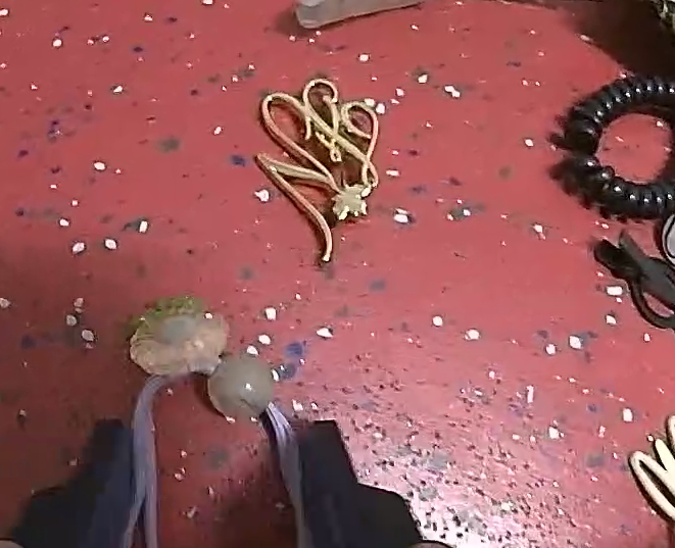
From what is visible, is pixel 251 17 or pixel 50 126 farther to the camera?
pixel 251 17

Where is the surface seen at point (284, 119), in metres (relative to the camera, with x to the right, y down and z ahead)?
(-0.013, -0.039, 0.156)

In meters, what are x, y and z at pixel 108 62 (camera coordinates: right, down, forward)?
(-0.059, -0.057, 0.154)

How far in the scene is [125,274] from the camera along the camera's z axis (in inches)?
5.34

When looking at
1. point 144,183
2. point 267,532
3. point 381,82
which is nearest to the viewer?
point 267,532

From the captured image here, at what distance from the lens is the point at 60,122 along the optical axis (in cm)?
14.5

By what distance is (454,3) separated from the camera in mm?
183

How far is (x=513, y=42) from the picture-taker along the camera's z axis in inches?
7.17

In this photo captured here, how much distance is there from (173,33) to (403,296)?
0.09 meters

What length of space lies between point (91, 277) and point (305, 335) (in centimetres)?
5.0

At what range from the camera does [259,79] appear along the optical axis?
0.16 m

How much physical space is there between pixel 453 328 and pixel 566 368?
32mm

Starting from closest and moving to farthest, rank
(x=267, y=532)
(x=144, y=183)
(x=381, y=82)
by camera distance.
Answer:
1. (x=267, y=532)
2. (x=144, y=183)
3. (x=381, y=82)

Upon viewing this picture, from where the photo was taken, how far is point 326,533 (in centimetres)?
9.0

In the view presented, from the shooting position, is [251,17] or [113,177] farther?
[251,17]

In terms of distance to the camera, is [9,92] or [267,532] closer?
[267,532]

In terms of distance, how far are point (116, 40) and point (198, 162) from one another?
46 mm

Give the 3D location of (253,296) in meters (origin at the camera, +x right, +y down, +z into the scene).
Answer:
(-0.019, 0.005, 0.140)

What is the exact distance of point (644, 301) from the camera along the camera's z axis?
158 mm

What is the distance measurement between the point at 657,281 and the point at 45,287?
15.5cm

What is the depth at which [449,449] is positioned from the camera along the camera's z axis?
0.14 m

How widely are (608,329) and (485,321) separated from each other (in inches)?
1.43

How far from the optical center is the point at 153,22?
161 mm
